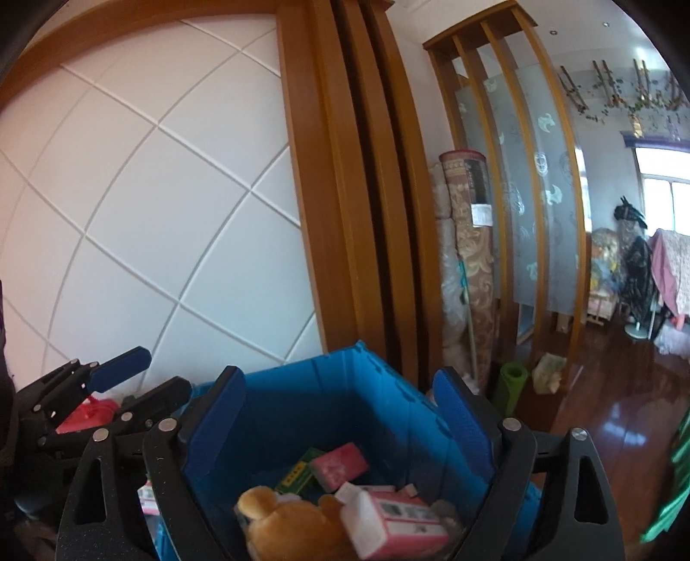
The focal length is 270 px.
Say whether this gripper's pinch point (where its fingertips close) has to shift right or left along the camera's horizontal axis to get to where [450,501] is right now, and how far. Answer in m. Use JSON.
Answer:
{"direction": "right", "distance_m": 0.163}

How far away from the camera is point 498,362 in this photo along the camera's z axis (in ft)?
3.770

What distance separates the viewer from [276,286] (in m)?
0.856

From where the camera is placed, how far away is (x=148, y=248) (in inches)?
25.65

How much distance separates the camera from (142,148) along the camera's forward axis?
57.1cm

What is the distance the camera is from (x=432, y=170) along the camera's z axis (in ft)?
3.126

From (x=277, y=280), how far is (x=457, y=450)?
72.4 centimetres

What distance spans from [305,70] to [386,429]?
1046 millimetres

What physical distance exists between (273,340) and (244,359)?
12.2cm

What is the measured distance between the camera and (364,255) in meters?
0.808

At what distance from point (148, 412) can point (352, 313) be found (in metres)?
0.777

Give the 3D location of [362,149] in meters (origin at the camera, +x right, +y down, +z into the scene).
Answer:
(0.076, -0.477, 0.787)

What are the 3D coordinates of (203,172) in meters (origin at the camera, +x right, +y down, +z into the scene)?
(-0.421, -0.376, 0.685)

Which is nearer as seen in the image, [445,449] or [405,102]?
[445,449]

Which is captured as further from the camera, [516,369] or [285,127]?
[516,369]

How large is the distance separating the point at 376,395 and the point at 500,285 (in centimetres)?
102.0

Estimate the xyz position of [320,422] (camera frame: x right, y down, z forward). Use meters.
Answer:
(-0.046, 0.310, 0.593)

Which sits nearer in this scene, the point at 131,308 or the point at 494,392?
the point at 131,308

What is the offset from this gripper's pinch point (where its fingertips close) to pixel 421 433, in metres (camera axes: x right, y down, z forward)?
(0.124, 0.175, 0.224)

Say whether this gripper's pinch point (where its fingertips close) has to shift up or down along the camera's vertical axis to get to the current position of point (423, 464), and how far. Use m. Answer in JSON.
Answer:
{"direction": "down", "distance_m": 0.239}

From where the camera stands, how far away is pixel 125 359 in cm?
14.3

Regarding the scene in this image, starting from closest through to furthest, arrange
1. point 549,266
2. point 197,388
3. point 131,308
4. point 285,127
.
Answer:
point 197,388 < point 131,308 < point 285,127 < point 549,266

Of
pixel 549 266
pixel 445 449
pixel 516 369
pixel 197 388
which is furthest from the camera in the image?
pixel 516 369

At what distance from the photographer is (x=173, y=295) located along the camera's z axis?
70.9 centimetres

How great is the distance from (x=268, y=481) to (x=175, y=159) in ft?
3.119

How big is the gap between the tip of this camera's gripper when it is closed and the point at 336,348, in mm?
751

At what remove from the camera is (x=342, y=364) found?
1.948 ft
